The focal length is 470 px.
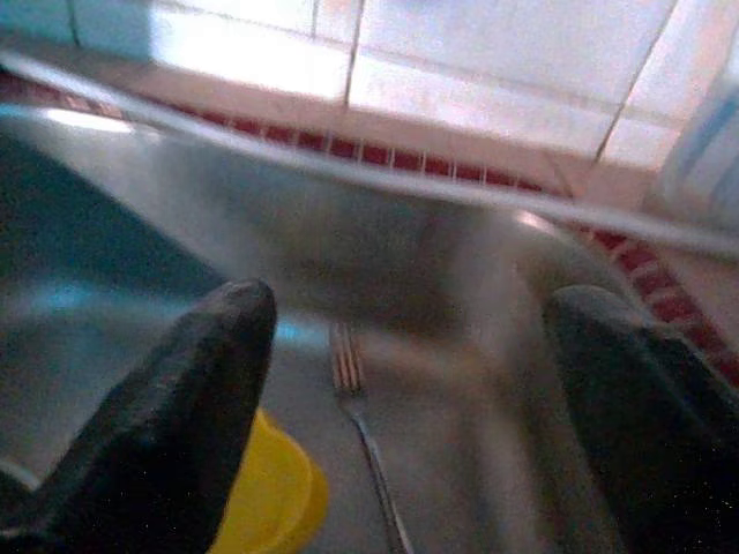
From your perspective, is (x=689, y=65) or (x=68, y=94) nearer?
(x=68, y=94)

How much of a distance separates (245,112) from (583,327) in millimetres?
261

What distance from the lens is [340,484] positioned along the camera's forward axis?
28.3cm

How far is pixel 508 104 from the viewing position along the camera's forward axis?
1.093 ft

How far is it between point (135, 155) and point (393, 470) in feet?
0.815

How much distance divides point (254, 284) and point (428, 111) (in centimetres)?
27.7

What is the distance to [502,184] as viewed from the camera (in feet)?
0.921

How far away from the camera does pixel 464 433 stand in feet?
1.022

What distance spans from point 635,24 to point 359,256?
235 mm

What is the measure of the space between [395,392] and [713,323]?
19.6 centimetres

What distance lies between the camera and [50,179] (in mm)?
278

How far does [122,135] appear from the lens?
26.7 cm

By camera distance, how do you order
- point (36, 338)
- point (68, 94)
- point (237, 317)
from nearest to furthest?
point (237, 317)
point (68, 94)
point (36, 338)

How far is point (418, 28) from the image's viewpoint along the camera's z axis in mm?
307

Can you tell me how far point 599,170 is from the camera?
12.94 inches

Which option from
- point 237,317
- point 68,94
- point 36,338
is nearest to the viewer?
point 237,317

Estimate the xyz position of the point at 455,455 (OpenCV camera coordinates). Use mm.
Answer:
(58, 119, 303)

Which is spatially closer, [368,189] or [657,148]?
[368,189]

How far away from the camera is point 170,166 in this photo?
0.902 ft

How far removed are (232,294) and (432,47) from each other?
0.282 metres

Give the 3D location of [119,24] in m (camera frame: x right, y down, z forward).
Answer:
(-0.169, -0.169, 0.315)

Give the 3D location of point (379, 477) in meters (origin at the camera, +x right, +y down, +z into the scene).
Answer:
(0.008, 0.128, 0.290)
